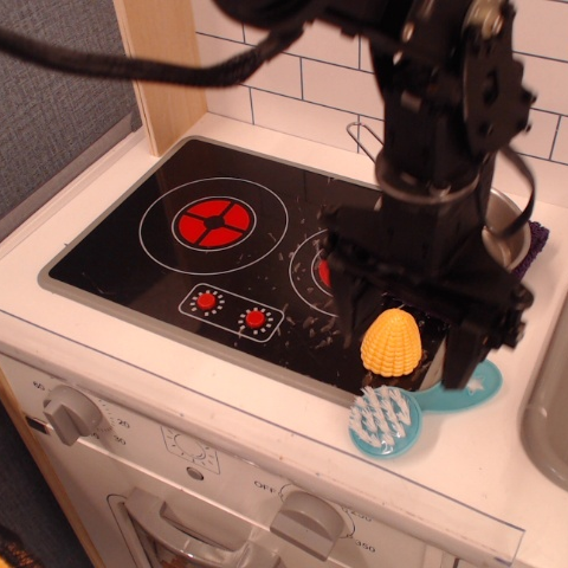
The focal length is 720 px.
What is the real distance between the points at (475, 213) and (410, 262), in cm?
3.5
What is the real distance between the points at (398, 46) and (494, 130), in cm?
6.9
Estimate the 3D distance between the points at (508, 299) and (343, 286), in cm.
8.1
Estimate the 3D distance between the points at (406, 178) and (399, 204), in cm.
1.5
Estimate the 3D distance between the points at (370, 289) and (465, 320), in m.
0.064
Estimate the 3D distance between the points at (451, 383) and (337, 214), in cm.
9.4
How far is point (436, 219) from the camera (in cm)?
27.6
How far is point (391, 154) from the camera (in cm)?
27.2
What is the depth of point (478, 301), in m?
0.302
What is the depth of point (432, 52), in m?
0.210
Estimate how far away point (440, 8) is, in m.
0.202
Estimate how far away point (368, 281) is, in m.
0.344
